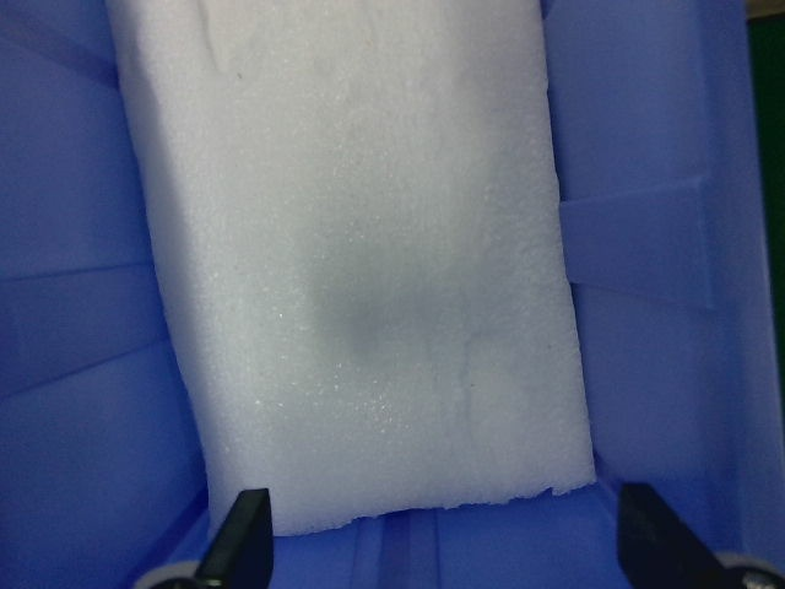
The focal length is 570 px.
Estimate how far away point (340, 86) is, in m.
0.228
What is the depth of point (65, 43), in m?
0.200
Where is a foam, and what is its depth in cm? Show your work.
Position in the image: (347, 156)
Opposite edges: (159, 272), (557, 225)
Apparent size = √((557 − 159)² + (272 − 225)²) = 401 px
Actual size ≈ 16.5 cm
Distance = focal length × actual size / apparent size = 570 × 16.5 / 401 = 23.5 cm
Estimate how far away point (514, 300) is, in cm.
23.3
